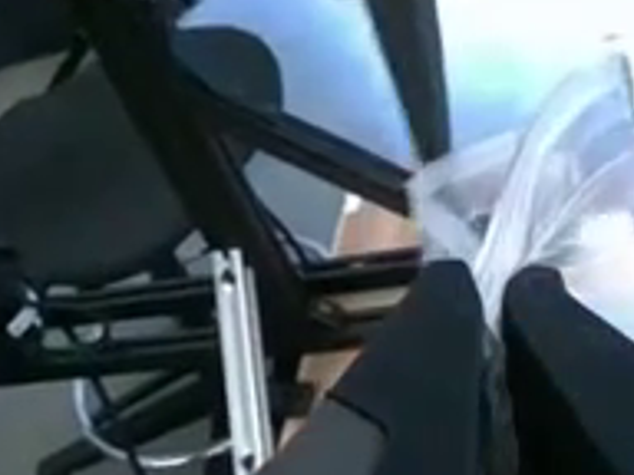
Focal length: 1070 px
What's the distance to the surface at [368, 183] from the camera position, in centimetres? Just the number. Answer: 64.6
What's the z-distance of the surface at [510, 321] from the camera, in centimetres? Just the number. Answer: 9.2
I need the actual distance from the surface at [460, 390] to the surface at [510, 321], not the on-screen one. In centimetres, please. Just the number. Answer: 1.6
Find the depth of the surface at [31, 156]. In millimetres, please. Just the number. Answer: 1395
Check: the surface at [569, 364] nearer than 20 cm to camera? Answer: Yep
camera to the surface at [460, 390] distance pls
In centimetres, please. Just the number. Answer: 7.8
